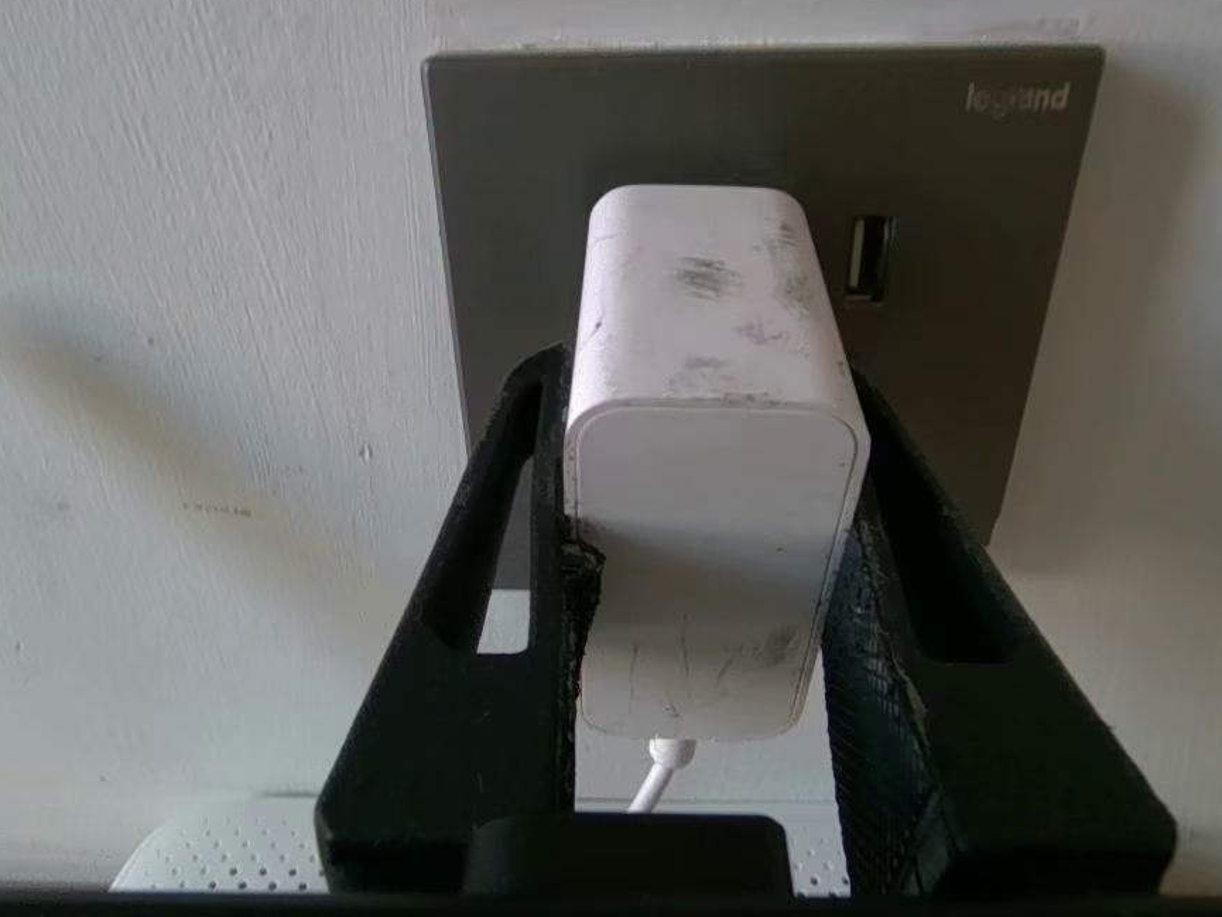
How long is the adapter at column 714, row 465?
Options: 0.118 m | 0.069 m
0.069 m
Verify: width of the adapter at column 714, row 465 > 0.052 m?
Options: No | Yes
No
Straight-line distance, the adapter at column 714, row 465 to the wall socket at column 975, row 253?
Options: 0.058 m | 0.015 m | 0.030 m
0.058 m
What's the camera's distance to the adapter at column 714, row 465?
Options: 0.055 m | 0.033 m | 0.020 m | 0.090 m
0.090 m
